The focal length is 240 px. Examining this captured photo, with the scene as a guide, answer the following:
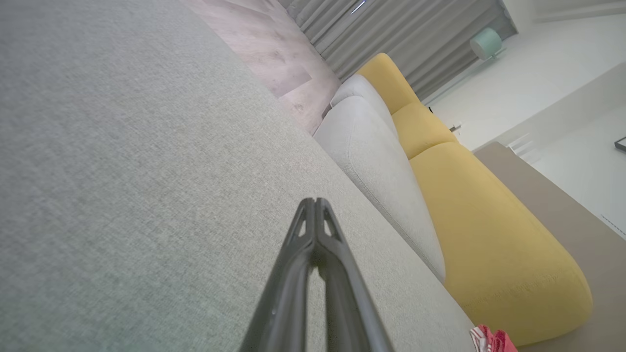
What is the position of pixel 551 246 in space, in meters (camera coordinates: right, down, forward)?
(0.730, 0.185, 0.695)

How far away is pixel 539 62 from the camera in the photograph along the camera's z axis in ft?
6.571

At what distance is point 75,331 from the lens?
0.089 m

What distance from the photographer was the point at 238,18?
157.1 cm

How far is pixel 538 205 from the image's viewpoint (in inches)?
44.19

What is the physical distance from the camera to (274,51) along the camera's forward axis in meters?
1.774

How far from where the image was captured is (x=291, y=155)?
28.9cm

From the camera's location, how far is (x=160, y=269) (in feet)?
0.403

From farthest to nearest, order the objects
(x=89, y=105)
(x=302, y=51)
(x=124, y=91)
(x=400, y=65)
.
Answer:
(x=400, y=65) → (x=302, y=51) → (x=124, y=91) → (x=89, y=105)

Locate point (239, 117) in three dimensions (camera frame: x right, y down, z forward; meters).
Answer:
(-0.076, -0.072, 0.249)

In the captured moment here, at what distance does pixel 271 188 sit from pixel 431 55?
3.732 meters

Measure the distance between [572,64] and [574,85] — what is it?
346mm

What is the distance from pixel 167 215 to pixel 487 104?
265.5 centimetres

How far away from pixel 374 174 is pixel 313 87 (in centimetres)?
165.7

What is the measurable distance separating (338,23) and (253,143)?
3581 millimetres

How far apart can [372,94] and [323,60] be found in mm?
1468

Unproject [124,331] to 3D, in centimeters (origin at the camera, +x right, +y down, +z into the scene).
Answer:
(-8.2, 6.4, 10.1)

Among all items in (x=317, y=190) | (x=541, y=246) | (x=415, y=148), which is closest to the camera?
(x=317, y=190)

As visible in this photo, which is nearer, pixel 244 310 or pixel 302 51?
pixel 244 310

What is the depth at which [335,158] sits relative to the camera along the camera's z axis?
2.158ft

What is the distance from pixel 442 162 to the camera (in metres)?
1.377

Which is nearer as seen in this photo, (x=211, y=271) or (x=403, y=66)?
(x=211, y=271)

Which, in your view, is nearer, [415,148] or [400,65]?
[415,148]
